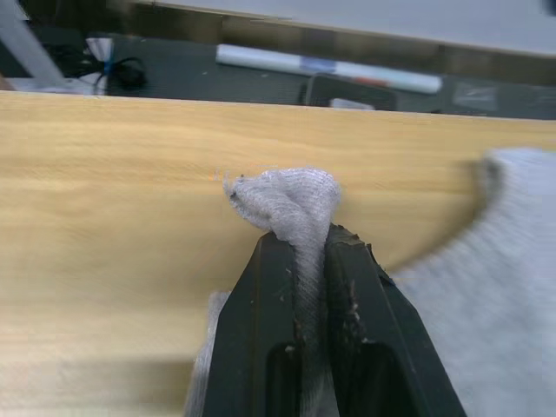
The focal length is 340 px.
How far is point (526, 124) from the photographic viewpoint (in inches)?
5.84

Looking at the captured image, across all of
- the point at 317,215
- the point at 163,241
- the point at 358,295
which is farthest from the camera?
the point at 163,241

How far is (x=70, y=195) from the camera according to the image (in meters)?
0.127

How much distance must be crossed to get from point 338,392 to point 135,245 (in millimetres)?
88

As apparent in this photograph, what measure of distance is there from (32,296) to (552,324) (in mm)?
159

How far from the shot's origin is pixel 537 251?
100mm

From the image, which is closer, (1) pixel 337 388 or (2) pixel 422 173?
(1) pixel 337 388

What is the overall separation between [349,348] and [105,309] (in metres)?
0.088

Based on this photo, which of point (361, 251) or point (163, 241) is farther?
point (163, 241)

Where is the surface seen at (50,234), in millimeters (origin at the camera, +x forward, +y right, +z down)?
(124, -83, 11)

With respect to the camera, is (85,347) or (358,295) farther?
(85,347)

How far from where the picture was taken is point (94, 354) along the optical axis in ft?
0.351

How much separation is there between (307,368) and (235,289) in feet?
0.089

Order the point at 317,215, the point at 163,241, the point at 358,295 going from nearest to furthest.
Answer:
the point at 358,295
the point at 317,215
the point at 163,241

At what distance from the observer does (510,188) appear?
4.59 inches

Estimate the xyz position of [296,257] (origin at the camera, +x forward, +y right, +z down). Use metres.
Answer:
(0.082, 0.005, 0.013)

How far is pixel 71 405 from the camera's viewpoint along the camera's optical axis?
0.101m

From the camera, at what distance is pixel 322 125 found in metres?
0.143

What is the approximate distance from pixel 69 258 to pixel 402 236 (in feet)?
0.393

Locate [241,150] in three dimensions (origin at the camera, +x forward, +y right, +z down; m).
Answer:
(0.135, -0.014, -0.021)

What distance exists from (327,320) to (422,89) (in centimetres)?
93.7

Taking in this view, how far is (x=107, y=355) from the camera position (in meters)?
0.107

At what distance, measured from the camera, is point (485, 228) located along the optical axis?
0.111 metres
